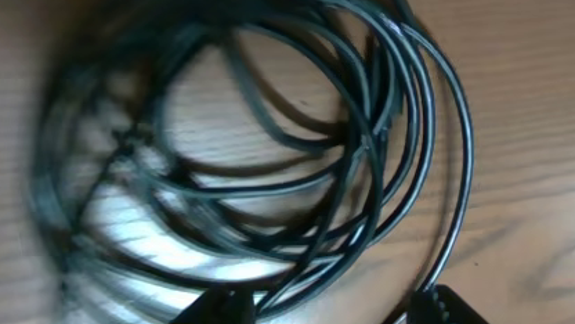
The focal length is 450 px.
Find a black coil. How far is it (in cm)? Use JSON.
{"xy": [181, 14], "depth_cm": 15.3}
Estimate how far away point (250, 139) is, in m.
0.173
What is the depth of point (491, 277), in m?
0.243
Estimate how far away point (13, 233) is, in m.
0.151
